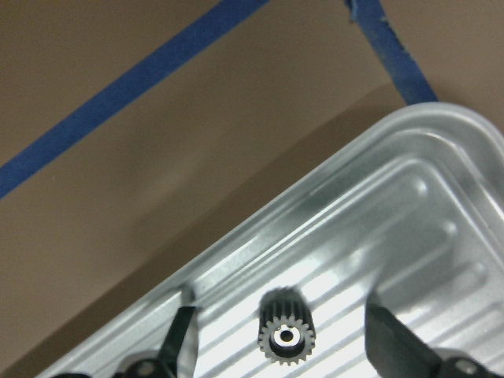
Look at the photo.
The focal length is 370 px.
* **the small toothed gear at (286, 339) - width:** 2 centimetres
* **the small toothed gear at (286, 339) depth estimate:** 14 centimetres
